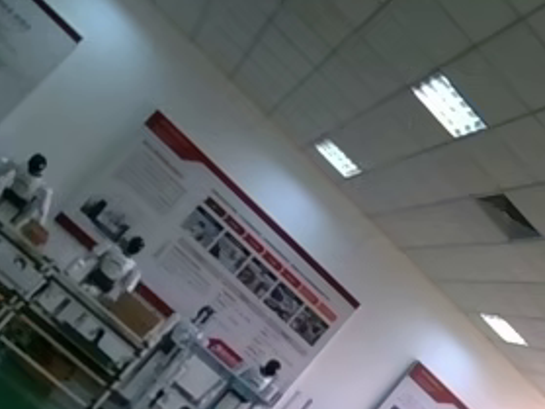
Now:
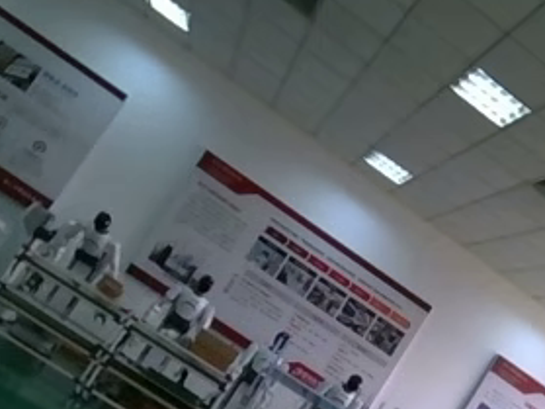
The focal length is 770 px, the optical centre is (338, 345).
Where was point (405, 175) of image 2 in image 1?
[353, 168]
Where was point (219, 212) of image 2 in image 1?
[160, 175]
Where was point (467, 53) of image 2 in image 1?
[433, 58]
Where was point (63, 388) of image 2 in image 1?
out of view
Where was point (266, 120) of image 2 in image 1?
[223, 89]
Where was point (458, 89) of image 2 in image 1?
[418, 92]
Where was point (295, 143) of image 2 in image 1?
[249, 118]
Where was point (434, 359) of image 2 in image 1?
[355, 355]
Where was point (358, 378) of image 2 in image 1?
[276, 364]
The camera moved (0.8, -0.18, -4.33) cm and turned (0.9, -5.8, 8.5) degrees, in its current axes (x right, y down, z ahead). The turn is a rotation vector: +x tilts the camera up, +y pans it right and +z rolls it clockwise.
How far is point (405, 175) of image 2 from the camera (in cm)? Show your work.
In image 1: (353, 168)
Lens distortion: small
Without the rotation = (353, 168) rotated by (-0.9, 5.8, -8.5) degrees = (405, 174)
Parallax in y = 174 - 175 = -1 px, too small to triangulate
Depth ~ 766.2 cm
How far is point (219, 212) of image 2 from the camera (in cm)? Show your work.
In image 1: (160, 175)
Lens distortion: small
Without the rotation = (160, 175) rotated by (-0.9, 5.8, -8.5) degrees = (219, 213)
Parallax in y = 213 - 212 = 1 px, too small to triangulate
Depth ~ 788.8 cm
